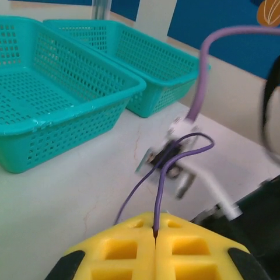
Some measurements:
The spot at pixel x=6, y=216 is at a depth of 26.7 cm.
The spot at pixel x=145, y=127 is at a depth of 47.4 cm.
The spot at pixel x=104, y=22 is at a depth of 66.6 cm.
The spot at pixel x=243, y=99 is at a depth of 57.8 cm.
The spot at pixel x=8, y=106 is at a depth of 41.7 cm.
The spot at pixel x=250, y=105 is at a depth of 57.4 cm.
